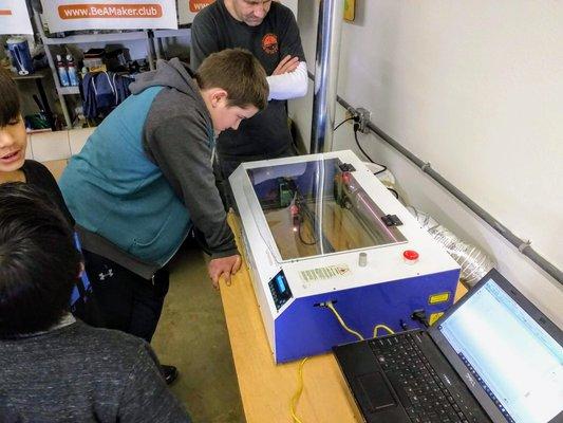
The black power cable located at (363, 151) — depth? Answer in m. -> Approx. 2.78 m
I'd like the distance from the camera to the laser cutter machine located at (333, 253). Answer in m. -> Approx. 1.69 m
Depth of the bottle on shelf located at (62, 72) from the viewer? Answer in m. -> Approx. 3.95 m
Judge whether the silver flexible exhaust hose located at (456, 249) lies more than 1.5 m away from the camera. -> Yes
